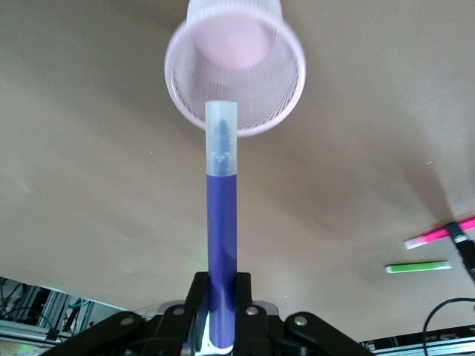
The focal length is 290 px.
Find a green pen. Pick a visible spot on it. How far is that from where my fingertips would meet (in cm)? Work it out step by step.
Where the fingertips would meet: at (221, 289), depth ≈ 16.4 cm
Green pen: at (418, 267), depth ≈ 61.6 cm
Ahead = object depth - fingertip depth = 61.6 - 16.4 = 45.2 cm
Right of the fingertips ≈ 39.6 cm
Down from the fingertips ≈ 12.4 cm
Total distance = √(ahead² + right² + down²) = √(45.2² + 39.6² + 12.4²) = 61.4 cm
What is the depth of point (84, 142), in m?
0.351
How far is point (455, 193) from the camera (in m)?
0.433
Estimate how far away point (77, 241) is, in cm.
52.5
